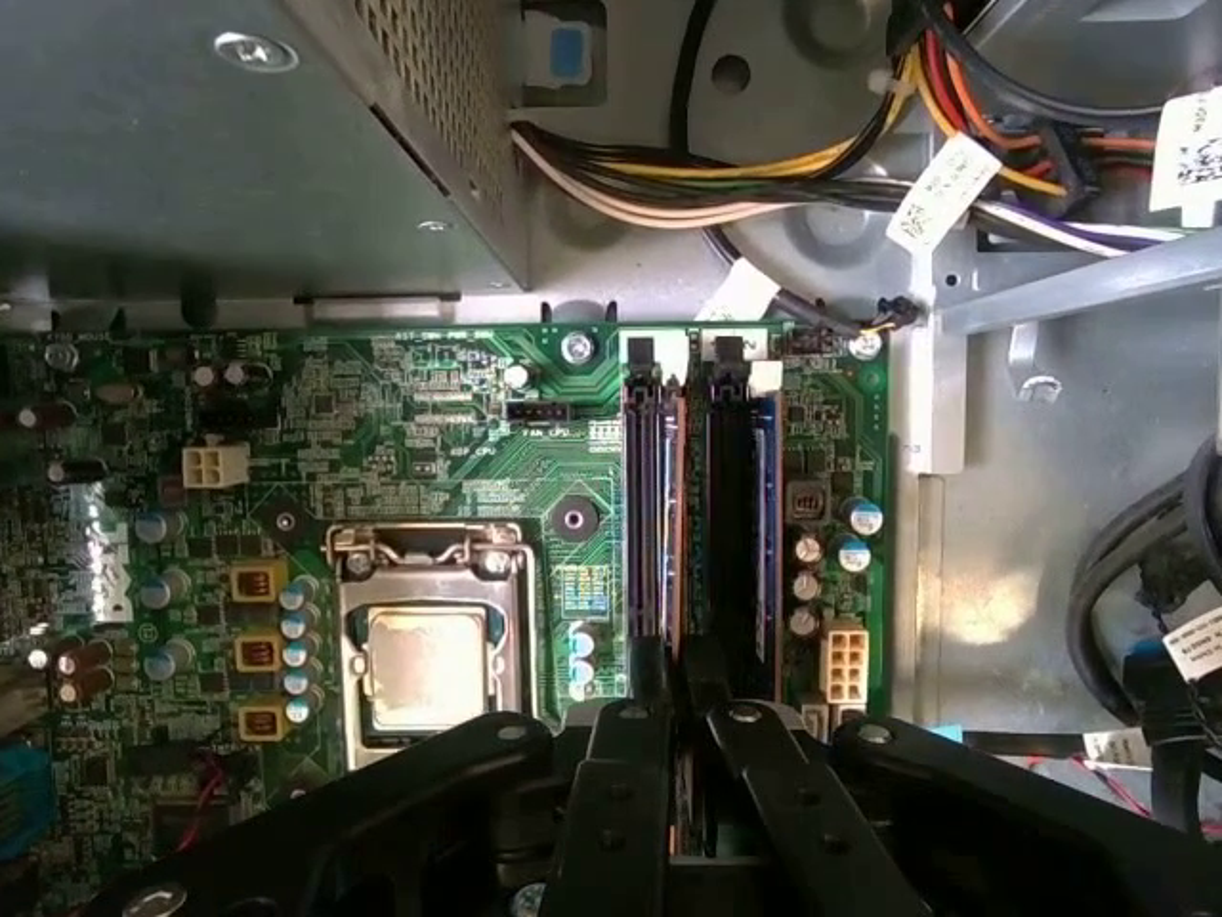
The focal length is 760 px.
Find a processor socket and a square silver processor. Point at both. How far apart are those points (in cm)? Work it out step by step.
Processor socket: at (434, 593), depth ≈ 19.2 cm
Square silver processor: at (426, 682), depth ≈ 19.4 cm
Offset in the image plane ≈ 2.4 cm
Depth offset = 19.4 − 19.2 = 0.2 cm
Total distance = √(offset in the image plane² + depth offset²) = √(2.4² + 0.2²) = 2.4 cm
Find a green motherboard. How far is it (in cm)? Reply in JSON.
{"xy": [294, 553], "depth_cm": 19.5}
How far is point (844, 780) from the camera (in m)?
0.108
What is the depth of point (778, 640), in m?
0.179
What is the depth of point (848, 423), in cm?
19.2
